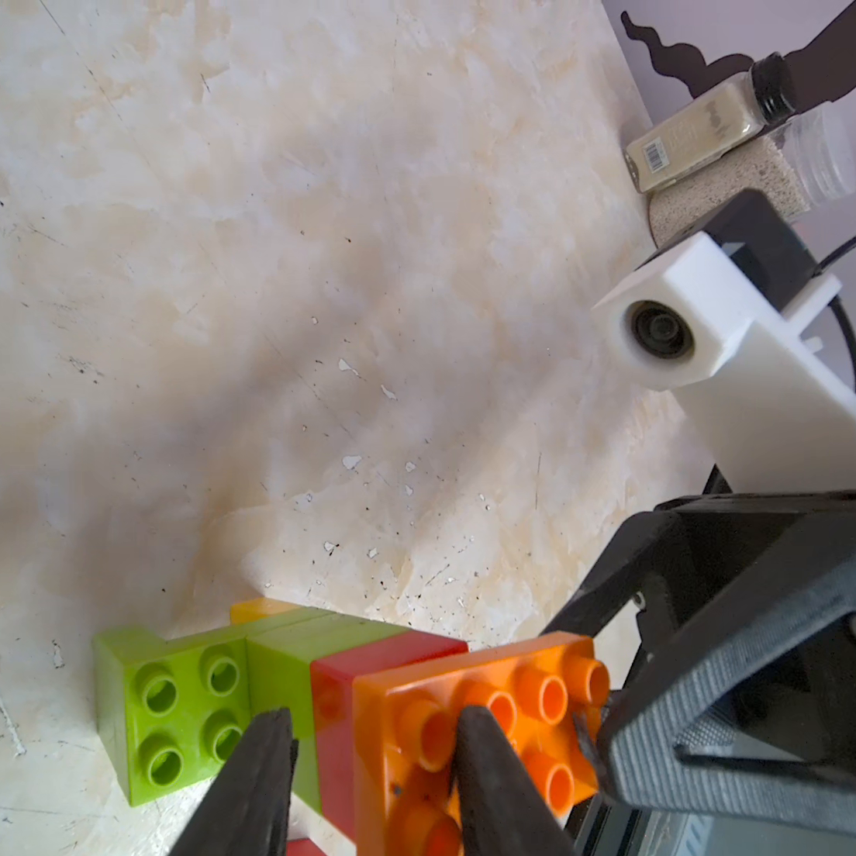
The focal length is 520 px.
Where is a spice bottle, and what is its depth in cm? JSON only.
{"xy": [753, 101], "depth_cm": 37.7}
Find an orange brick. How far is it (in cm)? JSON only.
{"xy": [540, 680], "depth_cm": 10.5}
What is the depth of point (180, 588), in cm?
19.4
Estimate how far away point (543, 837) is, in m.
0.065
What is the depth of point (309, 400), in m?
0.236
